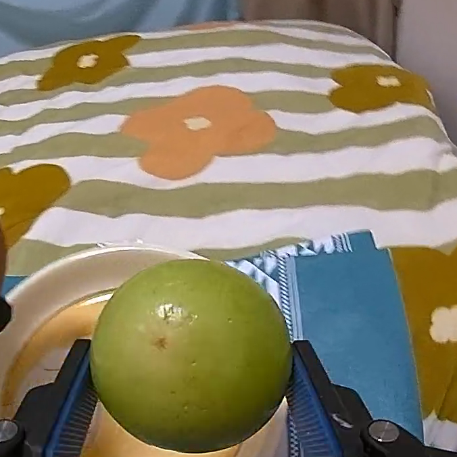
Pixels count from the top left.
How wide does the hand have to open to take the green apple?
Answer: 1.9 inches.
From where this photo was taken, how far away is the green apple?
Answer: 3.4 inches.
